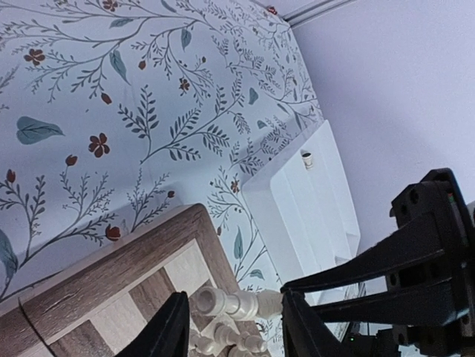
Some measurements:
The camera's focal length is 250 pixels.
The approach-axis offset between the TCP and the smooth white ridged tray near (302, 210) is 9.6 inches.
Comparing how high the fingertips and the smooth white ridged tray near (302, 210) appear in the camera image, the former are lower.
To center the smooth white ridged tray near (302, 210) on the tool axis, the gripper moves 3.8 inches right and 4.6 inches down.
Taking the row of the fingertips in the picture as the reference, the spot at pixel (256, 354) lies below it.
